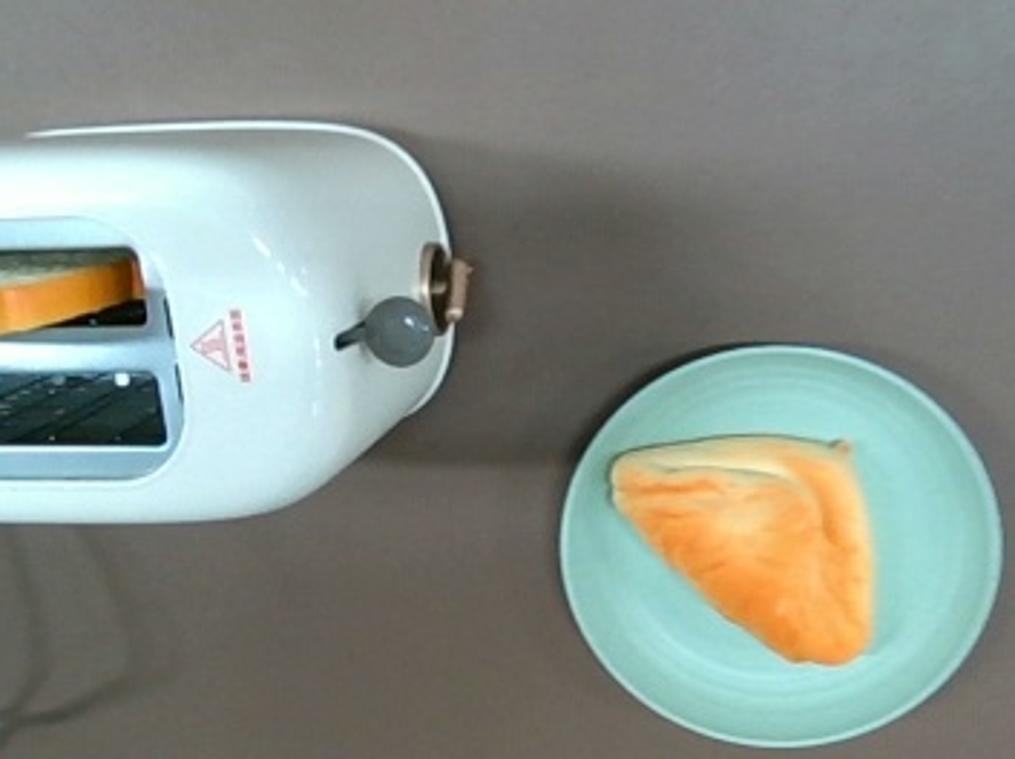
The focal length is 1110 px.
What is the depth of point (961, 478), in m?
0.499
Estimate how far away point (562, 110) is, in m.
0.482
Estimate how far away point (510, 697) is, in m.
0.572
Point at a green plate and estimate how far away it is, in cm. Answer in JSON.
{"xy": [688, 665], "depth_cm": 54.6}
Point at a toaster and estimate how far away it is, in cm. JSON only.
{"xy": [217, 395], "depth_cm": 36.3}
